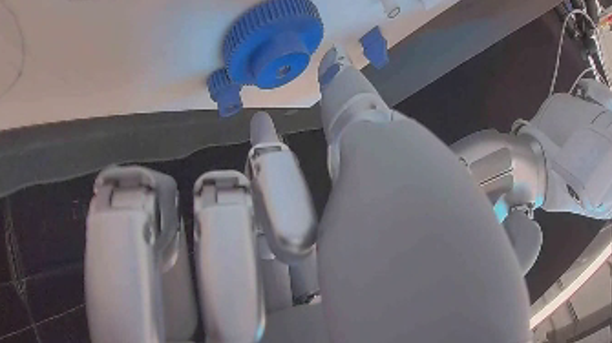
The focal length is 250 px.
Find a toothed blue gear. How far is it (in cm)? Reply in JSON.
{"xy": [273, 42], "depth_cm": 13.2}
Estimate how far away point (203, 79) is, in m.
0.157
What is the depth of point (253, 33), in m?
0.123
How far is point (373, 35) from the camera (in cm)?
21.5
